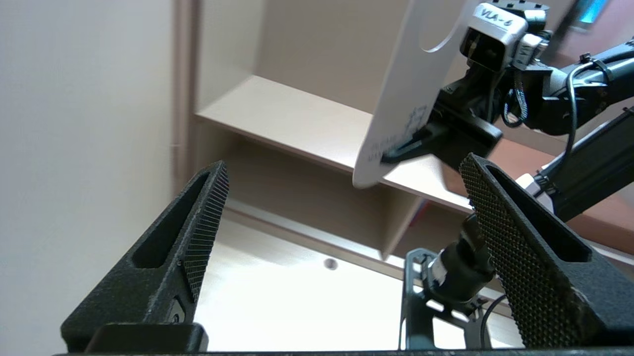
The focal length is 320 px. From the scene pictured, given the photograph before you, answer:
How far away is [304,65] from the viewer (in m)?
1.360

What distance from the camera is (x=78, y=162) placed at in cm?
53.9

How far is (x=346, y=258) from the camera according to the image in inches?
49.93

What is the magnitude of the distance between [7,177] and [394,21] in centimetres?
117.6

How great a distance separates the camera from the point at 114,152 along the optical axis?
0.652 meters

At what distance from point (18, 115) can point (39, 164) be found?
79 mm

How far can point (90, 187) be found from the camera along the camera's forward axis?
585 millimetres

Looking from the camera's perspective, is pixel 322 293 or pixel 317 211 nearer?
pixel 322 293

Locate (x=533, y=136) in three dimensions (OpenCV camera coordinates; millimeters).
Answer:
(860, -185, 1268)

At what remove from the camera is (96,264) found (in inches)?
25.75

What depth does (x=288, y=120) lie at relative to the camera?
1185mm

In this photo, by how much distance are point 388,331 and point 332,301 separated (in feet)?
0.695

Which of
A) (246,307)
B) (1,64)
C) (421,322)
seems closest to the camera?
(1,64)

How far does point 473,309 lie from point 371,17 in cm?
106.1

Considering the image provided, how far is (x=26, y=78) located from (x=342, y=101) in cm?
113.7

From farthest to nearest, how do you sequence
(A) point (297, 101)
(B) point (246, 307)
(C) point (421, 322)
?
(A) point (297, 101) → (B) point (246, 307) → (C) point (421, 322)

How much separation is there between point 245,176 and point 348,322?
73.0 centimetres

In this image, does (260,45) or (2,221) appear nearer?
(2,221)

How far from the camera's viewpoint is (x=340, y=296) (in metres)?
1.133

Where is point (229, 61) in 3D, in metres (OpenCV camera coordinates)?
(-0.320, -0.440, 1.162)

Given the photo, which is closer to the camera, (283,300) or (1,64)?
(1,64)

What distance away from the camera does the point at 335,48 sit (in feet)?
4.243

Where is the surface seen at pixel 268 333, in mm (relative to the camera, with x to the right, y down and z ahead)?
(-149, 453, 960)
